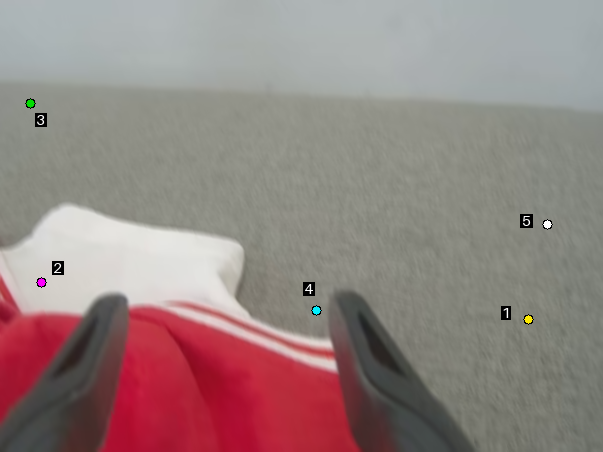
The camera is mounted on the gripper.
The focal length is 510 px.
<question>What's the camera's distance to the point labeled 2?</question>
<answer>The point labeled 2 sits about 206 mm away.</answer>
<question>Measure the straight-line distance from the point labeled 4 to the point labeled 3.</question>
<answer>approx 292 mm</answer>
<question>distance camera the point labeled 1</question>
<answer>Close to 202 mm.</answer>
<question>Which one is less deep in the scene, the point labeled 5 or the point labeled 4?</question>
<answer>The point labeled 4 is closer to the camera.</answer>
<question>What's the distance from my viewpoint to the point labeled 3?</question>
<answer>Roughly 364 mm from the viewpoint.</answer>
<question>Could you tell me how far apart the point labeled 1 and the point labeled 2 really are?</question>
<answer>Close to 198 mm.</answer>
